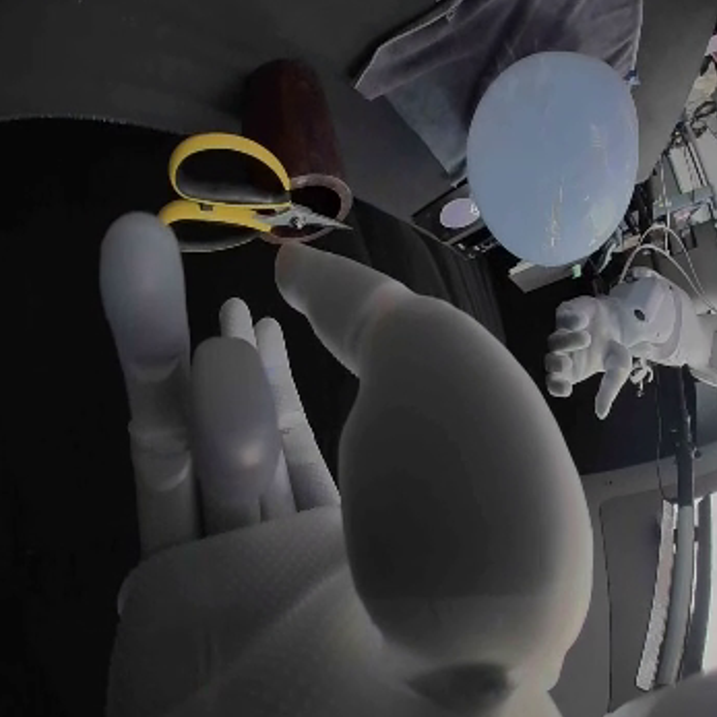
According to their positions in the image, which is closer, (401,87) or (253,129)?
(253,129)

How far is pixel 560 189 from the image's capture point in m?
0.18

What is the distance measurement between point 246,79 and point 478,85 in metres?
0.24

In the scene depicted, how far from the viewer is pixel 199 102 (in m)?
0.18

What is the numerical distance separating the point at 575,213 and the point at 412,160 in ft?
0.78

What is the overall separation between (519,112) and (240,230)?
24.7cm

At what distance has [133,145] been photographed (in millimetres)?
175

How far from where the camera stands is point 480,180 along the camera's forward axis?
24.5cm

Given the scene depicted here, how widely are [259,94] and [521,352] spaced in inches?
105.49

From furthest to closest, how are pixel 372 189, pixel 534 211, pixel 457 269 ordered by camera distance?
pixel 457 269
pixel 372 189
pixel 534 211

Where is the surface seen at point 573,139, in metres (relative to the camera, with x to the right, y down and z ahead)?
(0.170, -0.138, 0.155)

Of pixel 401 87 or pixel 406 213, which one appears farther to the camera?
pixel 406 213

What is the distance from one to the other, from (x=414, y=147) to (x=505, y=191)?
0.16 metres

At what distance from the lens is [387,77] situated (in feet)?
0.70

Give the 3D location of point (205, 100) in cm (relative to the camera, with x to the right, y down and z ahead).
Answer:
(-13.5, -18.6, 18.5)

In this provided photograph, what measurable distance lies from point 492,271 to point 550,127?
8.945 feet

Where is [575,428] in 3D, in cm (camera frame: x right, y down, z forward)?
(194.1, 49.1, 202.0)

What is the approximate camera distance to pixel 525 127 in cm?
18.0

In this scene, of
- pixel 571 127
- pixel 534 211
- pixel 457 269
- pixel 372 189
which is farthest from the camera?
pixel 457 269

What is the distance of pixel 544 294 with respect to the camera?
2.23 metres

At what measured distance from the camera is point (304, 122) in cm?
17.9

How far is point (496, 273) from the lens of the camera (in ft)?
8.29

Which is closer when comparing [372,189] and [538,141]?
[538,141]
